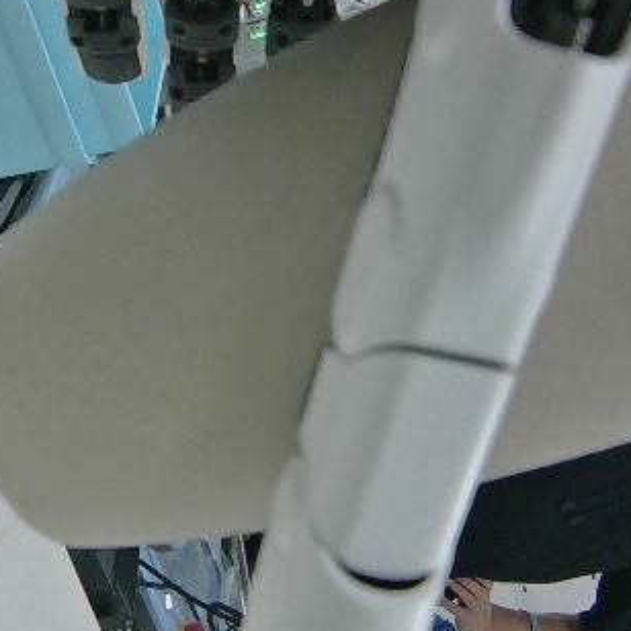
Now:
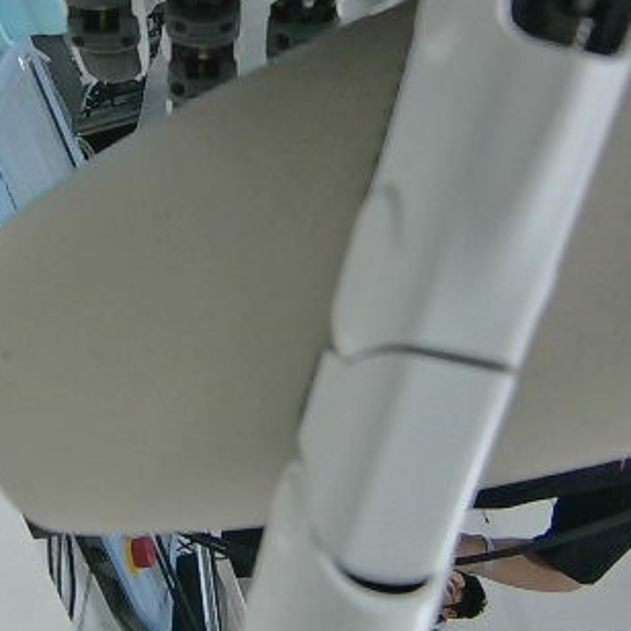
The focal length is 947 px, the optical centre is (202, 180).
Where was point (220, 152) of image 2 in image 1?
moved
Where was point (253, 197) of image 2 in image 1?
moved
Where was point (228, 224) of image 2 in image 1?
moved
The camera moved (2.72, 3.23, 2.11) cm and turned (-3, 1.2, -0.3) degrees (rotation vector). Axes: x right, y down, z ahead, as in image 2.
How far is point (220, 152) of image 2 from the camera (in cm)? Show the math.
Same point in image 1: it moved, so can't triangulate
Depth by eye ≈ 11.6 cm
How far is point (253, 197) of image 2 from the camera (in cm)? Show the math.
Same point in image 1: it moved, so can't triangulate
Depth by eye ≈ 11.4 cm
